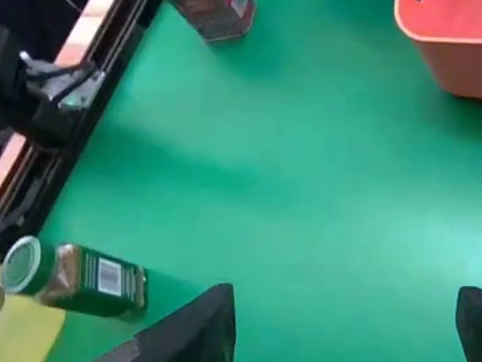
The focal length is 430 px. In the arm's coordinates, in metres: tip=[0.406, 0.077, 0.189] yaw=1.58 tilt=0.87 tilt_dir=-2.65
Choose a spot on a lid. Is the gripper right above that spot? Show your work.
Lid: at (29, 260)
Going straight down, the gripper lands at: (470, 361)
Offset right in the picture ≈ -0.276 m
Offset up in the picture ≈ 0.071 m
Picture right, in the arm's axes = (cos(yaw), sin(yaw)) = (cos(1.58), sin(1.58)) = (-0.009, 1.000)
Picture up, in the arm's axes = (-sin(yaw), cos(yaw)) = (-1.000, -0.009)
Move = offset right · picture right + offset up · picture up = -0.276 · (-0.009, 1.000) + 0.071 · (-1.000, -0.009) = (-0.069, -0.277) m
Goal = tip + move = (0.406, 0.077) + (-0.069, -0.277) = (0.337, -0.200) m
Length of the move = √((-0.069)² + (-0.277)²) = 0.285 m
Lined up (within 0.02 m)? 0.285 ≥ 0.02, so no
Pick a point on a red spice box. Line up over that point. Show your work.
Red spice box: at (213, 15)
Going straight down, the gripper lands at: (470, 361)
Offset right in the picture ≈ -0.202 m
Offset up in the picture ≈ 0.351 m
Picture right, in the arm's axes = (cos(yaw), sin(yaw)) = (cos(1.58), sin(1.58)) = (-0.009, 1.000)
Picture up, in the arm's axes = (-sin(yaw), cos(yaw)) = (-1.000, -0.009)
Move = offset right · picture right + offset up · picture up = -0.202 · (-0.009, 1.000) + 0.351 · (-1.000, -0.009) = (-0.349, -0.205) m
Goal = tip + move = (0.406, 0.077) + (-0.349, -0.205) = (0.057, -0.128) m
Length of the move = √((-0.349)² + (-0.205)²) = 0.405 m
Already lined up (within 0.02 m)? 0.405 ≥ 0.02, so no
